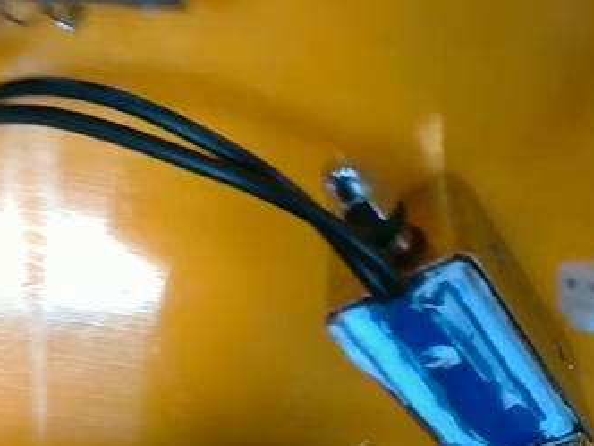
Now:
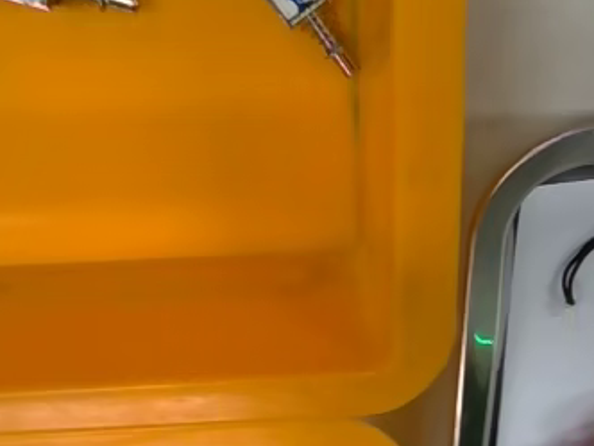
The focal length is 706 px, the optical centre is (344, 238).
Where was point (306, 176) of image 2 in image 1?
out of view
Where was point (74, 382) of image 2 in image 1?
out of view
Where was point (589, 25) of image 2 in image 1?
out of view
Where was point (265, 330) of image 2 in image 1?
out of view
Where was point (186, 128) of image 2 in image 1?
out of view
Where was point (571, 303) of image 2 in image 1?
out of view
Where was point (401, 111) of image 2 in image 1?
out of view
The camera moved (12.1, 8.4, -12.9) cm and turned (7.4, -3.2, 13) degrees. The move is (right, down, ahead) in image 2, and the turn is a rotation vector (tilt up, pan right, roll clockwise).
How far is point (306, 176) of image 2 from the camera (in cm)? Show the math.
Same point in image 1: out of view, so can't triangulate
Depth by eye ≈ 23.8 cm
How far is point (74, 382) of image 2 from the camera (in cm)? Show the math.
Same point in image 1: out of view, so can't triangulate
Depth by eye ≈ 19.5 cm
